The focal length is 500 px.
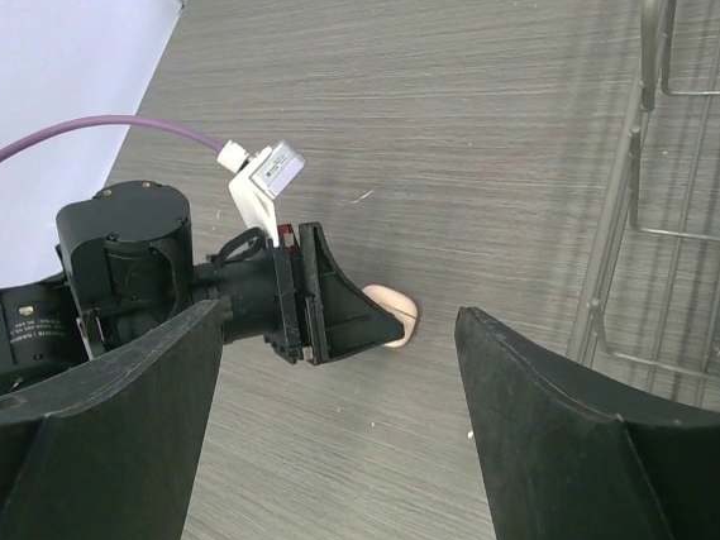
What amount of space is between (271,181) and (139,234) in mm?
103

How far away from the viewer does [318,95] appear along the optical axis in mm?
561

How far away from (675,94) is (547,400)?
1.302ft

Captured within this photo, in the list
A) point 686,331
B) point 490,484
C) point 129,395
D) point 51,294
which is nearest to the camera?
point 129,395

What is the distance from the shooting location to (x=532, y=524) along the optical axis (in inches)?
3.68

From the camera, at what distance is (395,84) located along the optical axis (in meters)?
0.516

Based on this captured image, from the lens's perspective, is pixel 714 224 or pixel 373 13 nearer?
pixel 714 224

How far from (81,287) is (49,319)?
0.110 feet

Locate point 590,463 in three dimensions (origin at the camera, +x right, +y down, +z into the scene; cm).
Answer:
(3.3, 2.7, 7.1)

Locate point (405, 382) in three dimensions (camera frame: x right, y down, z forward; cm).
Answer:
(3.7, 9.2, 40.9)

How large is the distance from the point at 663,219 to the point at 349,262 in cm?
25.6

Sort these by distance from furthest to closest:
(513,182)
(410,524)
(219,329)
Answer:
(513,182) > (410,524) > (219,329)

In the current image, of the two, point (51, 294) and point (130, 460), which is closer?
point (130, 460)

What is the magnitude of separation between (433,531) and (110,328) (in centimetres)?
26.6

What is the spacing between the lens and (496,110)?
454mm

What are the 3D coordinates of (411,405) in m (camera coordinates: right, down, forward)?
(0.041, 0.109, 0.401)

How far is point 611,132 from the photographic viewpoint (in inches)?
15.81

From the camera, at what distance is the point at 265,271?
1.063ft

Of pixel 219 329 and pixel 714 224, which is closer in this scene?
pixel 219 329

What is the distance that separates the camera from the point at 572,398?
0.080 meters

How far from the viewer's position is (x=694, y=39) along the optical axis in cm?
39.6

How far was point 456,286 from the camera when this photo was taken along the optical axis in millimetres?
417

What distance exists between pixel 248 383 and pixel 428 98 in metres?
0.331
